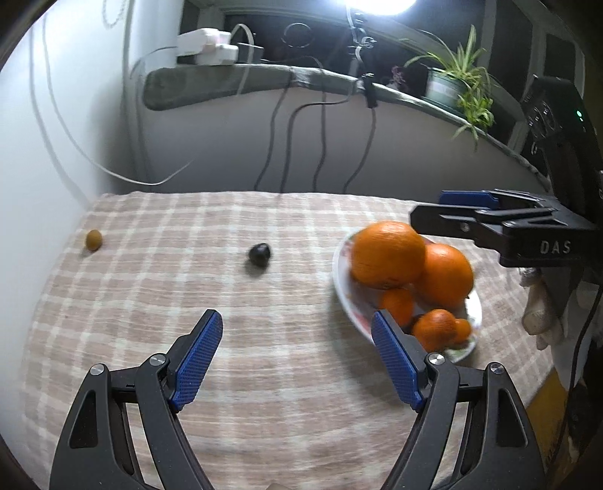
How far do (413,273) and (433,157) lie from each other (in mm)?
459

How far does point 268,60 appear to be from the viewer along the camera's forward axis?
0.352 metres

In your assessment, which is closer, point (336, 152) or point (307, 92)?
point (307, 92)

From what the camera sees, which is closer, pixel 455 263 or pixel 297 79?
pixel 455 263

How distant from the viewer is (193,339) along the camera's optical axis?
8.7 cm

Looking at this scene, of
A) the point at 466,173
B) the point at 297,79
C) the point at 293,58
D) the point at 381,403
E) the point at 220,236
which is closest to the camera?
the point at 381,403

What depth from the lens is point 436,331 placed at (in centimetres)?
14.6

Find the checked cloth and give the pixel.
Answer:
[226,339]

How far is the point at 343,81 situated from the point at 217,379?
1.602 feet

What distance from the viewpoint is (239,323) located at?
0.193m

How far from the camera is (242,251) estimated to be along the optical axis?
0.254 metres

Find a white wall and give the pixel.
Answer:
(57, 151)

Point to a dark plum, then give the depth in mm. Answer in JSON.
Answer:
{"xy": [259, 254], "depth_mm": 232}

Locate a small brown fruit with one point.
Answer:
(93, 239)

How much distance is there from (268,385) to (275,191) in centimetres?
41.8

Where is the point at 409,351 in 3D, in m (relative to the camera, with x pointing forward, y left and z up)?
(0.079, -0.045, -0.040)

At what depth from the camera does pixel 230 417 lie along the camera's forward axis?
13.1 centimetres

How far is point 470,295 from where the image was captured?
8.29 inches

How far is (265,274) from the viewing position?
23.5cm

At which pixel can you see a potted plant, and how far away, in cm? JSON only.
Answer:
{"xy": [460, 87], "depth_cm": 35.5}

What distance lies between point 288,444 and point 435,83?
758 mm

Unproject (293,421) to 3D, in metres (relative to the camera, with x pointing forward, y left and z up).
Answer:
(0.136, 0.003, -0.125)
